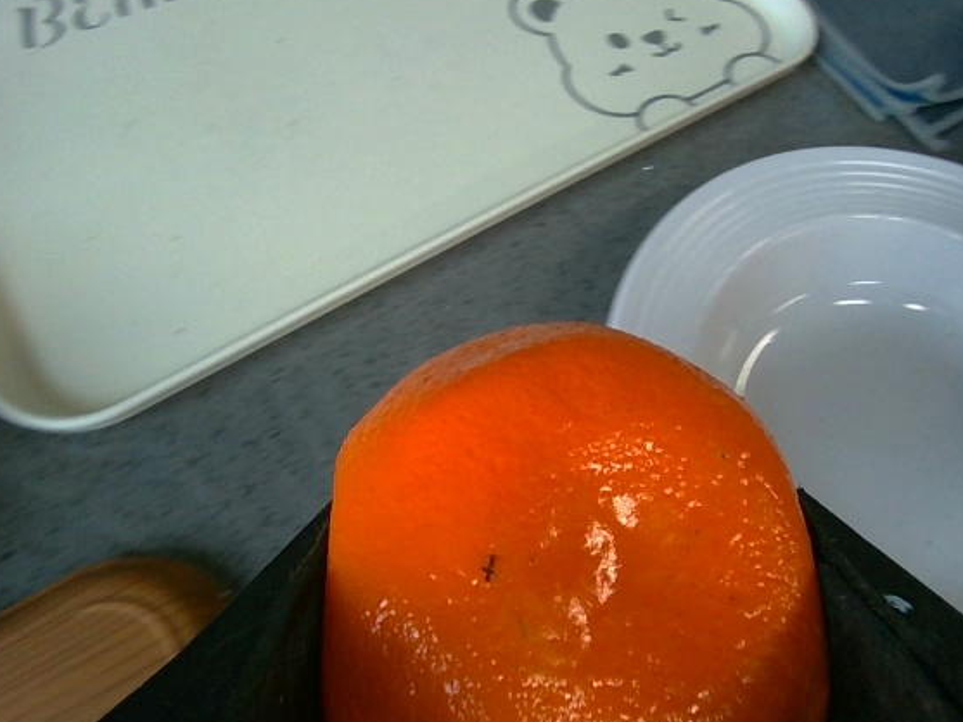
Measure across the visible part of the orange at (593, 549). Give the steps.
Physical size ≈ 5.8 cm
Edge pixels: (329, 549), (809, 549)
Apparent size = 809 - 329 = 480 px
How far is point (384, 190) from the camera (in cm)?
27.4
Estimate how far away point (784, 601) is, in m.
0.08
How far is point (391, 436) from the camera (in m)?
0.08
